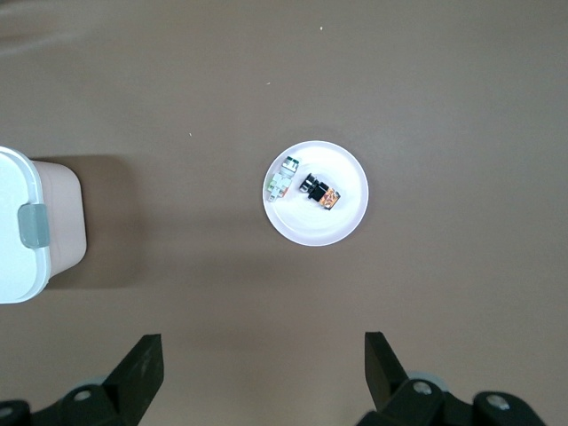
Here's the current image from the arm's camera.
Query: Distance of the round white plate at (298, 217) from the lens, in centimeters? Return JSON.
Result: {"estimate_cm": 62.3}
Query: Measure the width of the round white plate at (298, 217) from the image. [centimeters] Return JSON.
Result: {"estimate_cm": 18.4}
